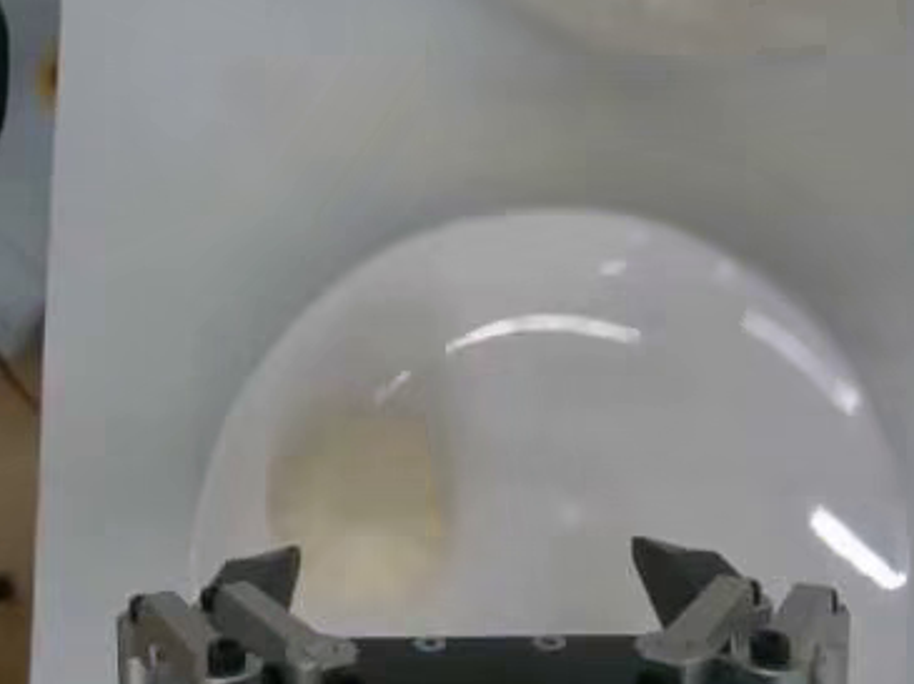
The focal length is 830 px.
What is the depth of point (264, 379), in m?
0.343
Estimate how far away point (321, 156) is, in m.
0.372
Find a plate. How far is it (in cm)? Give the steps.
Pixel: (677, 399)
Edges: (242, 392), (897, 480)
Size in the image = sqrt((897 - 242)**2 + (480 - 392)**2) = 661 px
Real size ~ 28.6 cm
Depth = focal length * real size / size in the image = 830 * 28.6 / 661 = 35.9 cm
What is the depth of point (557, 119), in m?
0.377
